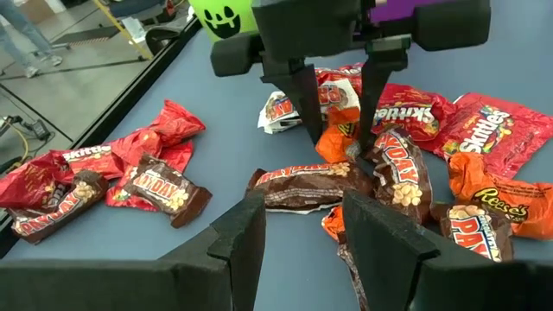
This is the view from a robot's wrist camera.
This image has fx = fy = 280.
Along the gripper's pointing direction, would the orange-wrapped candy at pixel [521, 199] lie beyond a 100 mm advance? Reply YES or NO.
NO.
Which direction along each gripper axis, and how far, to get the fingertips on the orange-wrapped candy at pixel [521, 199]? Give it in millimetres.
135 to the right, 24 down and 52 forward
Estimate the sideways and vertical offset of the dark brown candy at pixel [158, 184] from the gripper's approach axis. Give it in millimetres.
117 to the left and 51 down
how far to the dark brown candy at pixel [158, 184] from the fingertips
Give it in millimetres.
181
